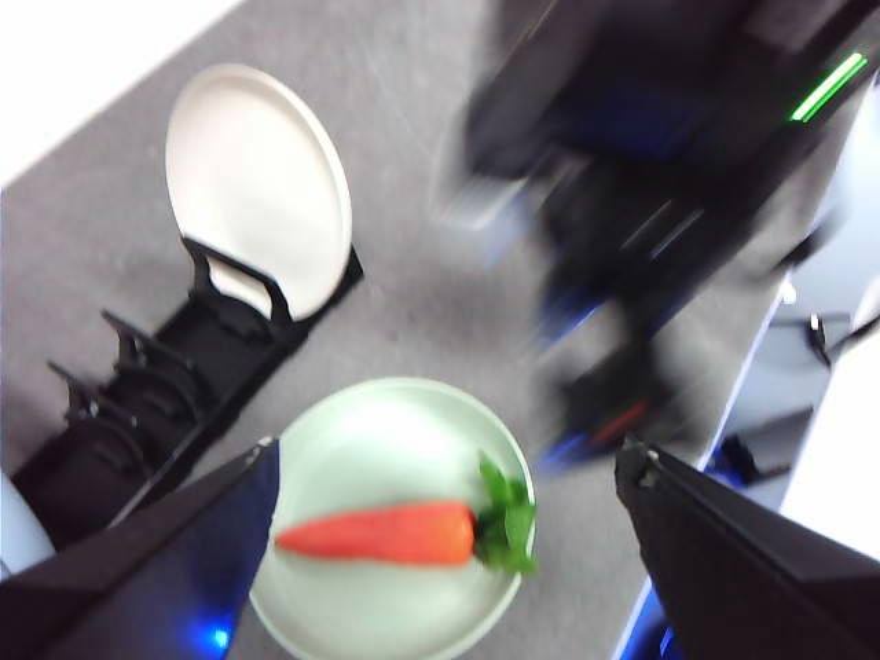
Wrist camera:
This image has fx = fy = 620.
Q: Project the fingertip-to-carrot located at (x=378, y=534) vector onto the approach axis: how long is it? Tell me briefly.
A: Roughly 0.226m ahead of the tips.
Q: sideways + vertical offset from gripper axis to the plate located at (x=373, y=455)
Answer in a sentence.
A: It's 0.058m to the left and 0.179m down in the gripper's frame.
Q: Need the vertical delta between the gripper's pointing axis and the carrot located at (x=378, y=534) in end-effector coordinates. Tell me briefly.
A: The carrot located at (x=378, y=534) is 0.200m down.
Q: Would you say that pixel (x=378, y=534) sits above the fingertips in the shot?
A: No.
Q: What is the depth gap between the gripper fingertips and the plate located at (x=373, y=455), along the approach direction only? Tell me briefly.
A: 0.289m more.
